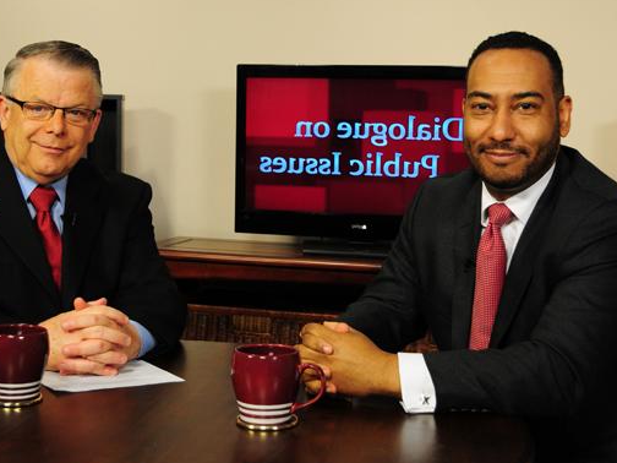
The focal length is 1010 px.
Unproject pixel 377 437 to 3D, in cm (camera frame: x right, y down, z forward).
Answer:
(10, 29, 141)

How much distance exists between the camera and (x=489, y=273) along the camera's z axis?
1922 millimetres

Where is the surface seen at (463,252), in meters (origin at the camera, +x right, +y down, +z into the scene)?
(0.31, 0.04, 2.01)

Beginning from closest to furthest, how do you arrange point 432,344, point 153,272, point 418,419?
point 418,419
point 153,272
point 432,344

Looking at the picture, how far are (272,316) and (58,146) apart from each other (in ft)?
5.11

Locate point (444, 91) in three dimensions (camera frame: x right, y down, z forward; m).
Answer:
(0.49, -0.50, 3.65)

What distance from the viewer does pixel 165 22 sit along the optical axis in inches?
162

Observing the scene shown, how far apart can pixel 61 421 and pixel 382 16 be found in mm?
2826

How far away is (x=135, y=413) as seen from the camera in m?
1.48

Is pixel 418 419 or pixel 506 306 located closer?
pixel 418 419

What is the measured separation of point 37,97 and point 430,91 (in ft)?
5.82

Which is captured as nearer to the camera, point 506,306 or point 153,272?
point 506,306

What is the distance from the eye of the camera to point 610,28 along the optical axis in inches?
149

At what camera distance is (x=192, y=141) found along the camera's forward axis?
13.6 feet

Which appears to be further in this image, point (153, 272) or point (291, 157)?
point (291, 157)

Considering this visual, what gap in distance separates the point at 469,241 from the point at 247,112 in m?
1.90

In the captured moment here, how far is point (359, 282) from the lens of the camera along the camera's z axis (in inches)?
139

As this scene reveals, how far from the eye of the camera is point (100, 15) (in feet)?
13.6

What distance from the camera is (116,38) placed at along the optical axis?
4.15 metres

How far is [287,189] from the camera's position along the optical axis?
3806 mm

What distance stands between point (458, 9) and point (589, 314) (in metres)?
2.35

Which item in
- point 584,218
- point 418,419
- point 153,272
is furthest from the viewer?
point 153,272

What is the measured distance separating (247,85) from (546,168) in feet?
6.29
